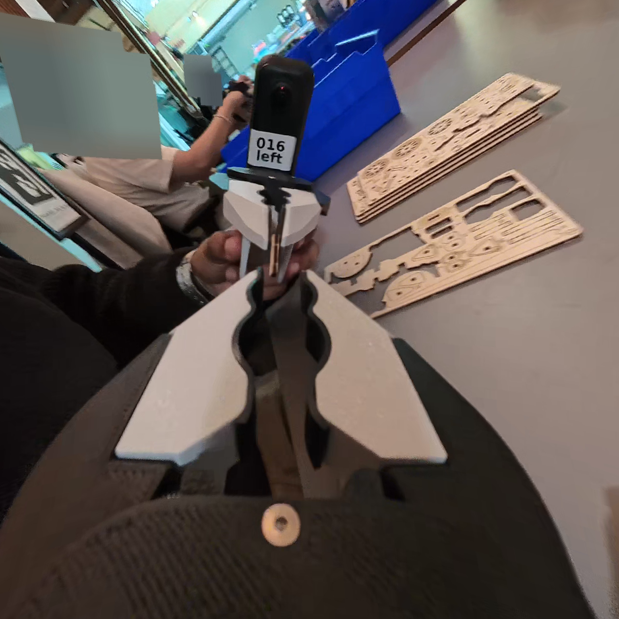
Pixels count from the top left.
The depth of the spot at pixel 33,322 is 25 cm.
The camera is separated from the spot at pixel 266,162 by 28 cm.
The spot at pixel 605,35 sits 30 cm from the camera.
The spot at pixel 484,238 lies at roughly 23 cm from the camera.
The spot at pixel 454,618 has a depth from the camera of 4 cm.
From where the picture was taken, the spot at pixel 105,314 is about 35 cm away.
